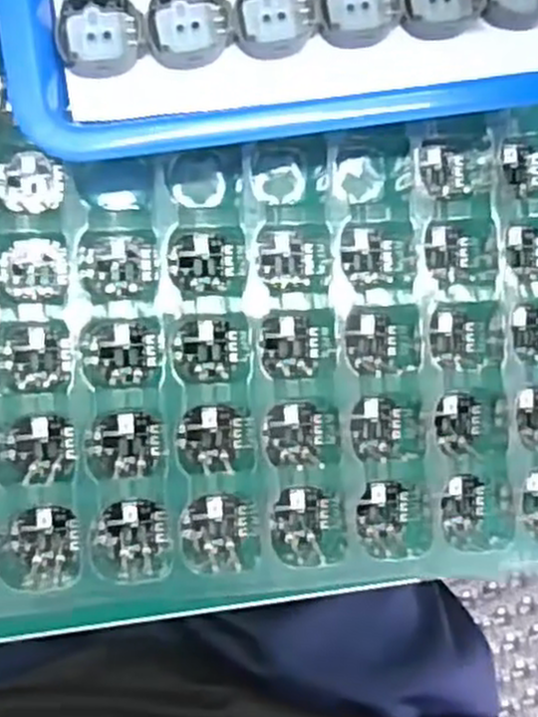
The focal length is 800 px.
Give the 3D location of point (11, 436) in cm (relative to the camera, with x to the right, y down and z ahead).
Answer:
(-9.4, 2.8, 28.9)

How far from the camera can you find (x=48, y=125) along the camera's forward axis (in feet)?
0.808

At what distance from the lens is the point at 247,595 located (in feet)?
1.020

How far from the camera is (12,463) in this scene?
11.42 inches

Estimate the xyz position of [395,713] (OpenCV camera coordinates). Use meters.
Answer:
(0.056, 0.158, 0.366)

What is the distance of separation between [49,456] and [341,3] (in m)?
0.191

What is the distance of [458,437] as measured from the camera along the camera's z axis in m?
0.314

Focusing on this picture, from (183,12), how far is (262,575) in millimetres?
206

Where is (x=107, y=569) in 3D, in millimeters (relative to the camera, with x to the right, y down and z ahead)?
(-59, 76, 291)

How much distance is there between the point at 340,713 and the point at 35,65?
0.310m

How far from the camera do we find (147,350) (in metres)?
0.297

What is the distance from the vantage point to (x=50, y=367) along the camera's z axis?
0.959 ft

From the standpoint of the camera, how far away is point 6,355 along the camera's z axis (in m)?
0.290

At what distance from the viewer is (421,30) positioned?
277 mm

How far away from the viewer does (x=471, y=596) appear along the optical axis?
2.857 feet

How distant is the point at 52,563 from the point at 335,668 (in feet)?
0.465
